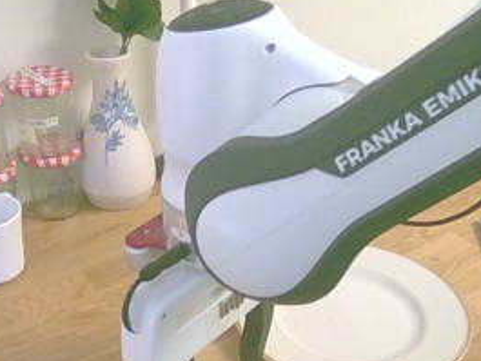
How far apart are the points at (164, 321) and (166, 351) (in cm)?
2.9
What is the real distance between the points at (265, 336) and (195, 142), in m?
0.251
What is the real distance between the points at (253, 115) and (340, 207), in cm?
13.1
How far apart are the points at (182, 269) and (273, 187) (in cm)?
18.3
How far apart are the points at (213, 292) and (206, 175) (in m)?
0.180
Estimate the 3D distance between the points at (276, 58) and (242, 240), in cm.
13.0
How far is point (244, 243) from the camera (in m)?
0.369
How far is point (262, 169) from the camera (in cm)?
35.5
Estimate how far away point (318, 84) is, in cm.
42.6
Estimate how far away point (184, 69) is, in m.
0.439
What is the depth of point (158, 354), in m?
0.524
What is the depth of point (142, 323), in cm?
51.0
